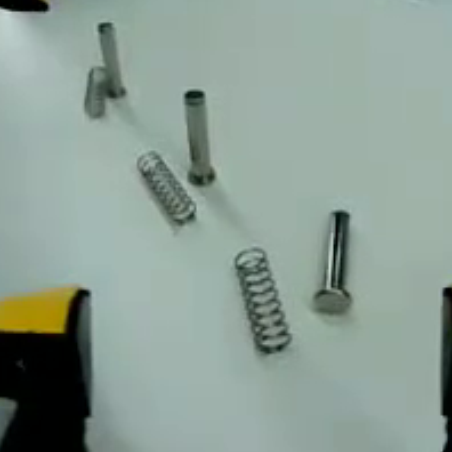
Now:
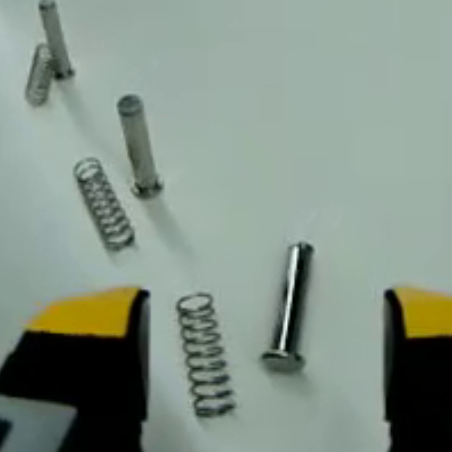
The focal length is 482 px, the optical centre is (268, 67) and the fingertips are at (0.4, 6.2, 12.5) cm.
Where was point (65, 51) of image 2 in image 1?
[118, 73]
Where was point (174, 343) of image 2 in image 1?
[234, 293]
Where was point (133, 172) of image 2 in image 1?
[191, 164]
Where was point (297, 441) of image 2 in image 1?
[349, 372]
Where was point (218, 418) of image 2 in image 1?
[277, 354]
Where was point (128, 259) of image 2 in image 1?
[189, 232]
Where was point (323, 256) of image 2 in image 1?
[358, 224]
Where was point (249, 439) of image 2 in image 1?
[306, 370]
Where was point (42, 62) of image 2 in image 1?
[96, 83]
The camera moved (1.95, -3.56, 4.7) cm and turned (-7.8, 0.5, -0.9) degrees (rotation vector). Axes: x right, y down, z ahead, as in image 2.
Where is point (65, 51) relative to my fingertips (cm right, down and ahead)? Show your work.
Match in image 1: (118, 73)
Lens distortion: too large to triangulate
Estimated depth ≈ 30.1 cm
Right of the camera ≈ -13.5 cm
Down from the camera ≈ -1.1 cm
Offset = (right, down, depth) - fingertips = (-13.5, -1.1, 30.1) - (0.4, 6.2, 12.5) = (-13.9, -7.3, 17.6) cm
Between the fingers? no
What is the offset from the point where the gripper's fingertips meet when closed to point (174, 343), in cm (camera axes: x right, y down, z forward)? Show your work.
Match in image 1: (234, 293)
Lens distortion: too large to triangulate
Estimated depth ≈ 17.0 cm
Right of the camera ≈ -3.8 cm
Down from the camera ≈ 11.2 cm
Offset = (right, down, depth) - fingertips = (-3.8, 11.2, 17.0) - (0.4, 6.2, 12.5) = (-4.2, 5.0, 4.5) cm
Between the fingers? no
